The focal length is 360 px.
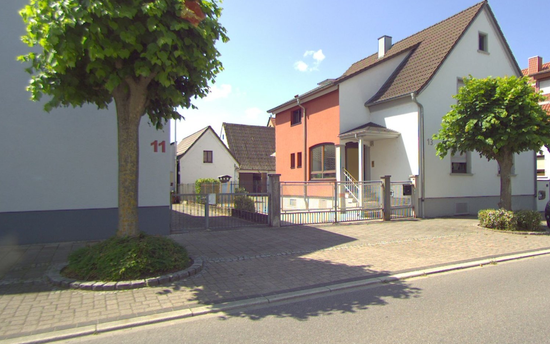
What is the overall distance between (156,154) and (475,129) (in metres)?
9.65

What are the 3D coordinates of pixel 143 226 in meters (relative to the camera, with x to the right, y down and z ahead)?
(-3.39, 1.36, 9.63)

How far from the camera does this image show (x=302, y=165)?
1851 cm

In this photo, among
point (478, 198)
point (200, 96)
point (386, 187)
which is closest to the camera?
point (200, 96)

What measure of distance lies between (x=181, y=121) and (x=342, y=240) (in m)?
4.92

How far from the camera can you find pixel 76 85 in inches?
252

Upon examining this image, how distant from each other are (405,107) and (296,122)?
6203 millimetres

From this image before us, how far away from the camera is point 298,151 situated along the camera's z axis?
1950 centimetres

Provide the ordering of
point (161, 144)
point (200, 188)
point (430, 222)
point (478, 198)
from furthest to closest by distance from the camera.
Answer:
point (200, 188) > point (478, 198) > point (430, 222) > point (161, 144)

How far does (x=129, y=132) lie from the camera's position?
6.27 meters

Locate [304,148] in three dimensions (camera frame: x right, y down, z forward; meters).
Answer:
(1.55, -1.15, 18.44)

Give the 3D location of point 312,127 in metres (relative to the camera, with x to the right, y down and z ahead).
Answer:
(1.88, -2.11, 17.80)

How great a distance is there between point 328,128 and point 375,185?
10.9 ft

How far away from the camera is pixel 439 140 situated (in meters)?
14.8

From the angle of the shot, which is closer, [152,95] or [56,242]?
[152,95]

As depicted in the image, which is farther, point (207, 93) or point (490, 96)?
point (490, 96)

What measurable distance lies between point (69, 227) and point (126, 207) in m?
3.58

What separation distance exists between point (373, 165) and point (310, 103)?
436 centimetres

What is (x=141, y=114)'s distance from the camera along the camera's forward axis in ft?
22.3

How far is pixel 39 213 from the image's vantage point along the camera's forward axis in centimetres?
861

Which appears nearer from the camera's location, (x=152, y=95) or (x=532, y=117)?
(x=152, y=95)

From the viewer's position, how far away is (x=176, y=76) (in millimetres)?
5380

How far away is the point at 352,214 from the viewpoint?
12.7m
